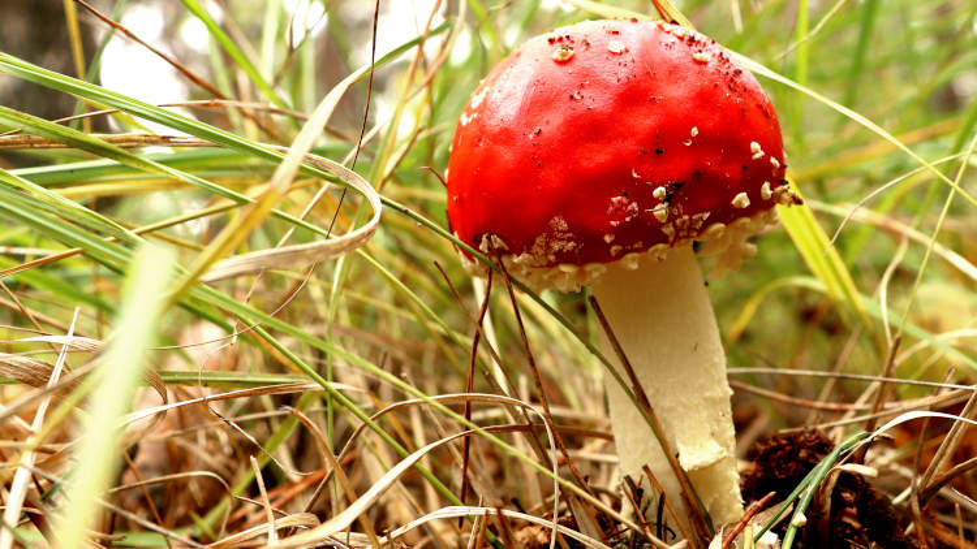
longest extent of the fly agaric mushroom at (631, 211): 104mm.
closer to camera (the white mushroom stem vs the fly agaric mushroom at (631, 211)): The fly agaric mushroom.
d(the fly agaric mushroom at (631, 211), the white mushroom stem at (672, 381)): 48mm.
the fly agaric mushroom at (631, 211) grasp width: 66mm.
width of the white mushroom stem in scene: 26mm.
